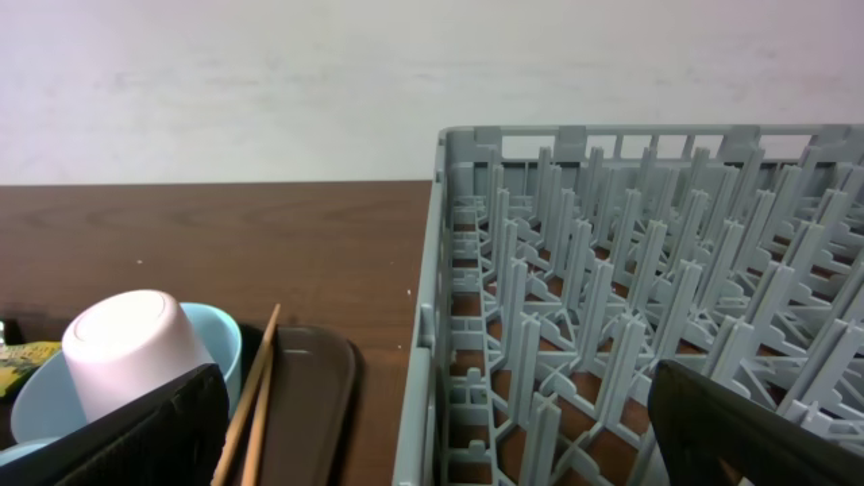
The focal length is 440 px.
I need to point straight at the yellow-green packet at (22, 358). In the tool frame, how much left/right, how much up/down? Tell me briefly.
Move the gripper 29.6 cm left and 13.8 cm down.
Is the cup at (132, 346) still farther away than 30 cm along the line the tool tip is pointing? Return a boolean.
false
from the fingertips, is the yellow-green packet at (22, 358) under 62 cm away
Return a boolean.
true
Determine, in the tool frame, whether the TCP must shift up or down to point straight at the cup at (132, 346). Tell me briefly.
It's down.
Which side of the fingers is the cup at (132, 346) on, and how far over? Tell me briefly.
For the cup at (132, 346): 15.6 cm left.
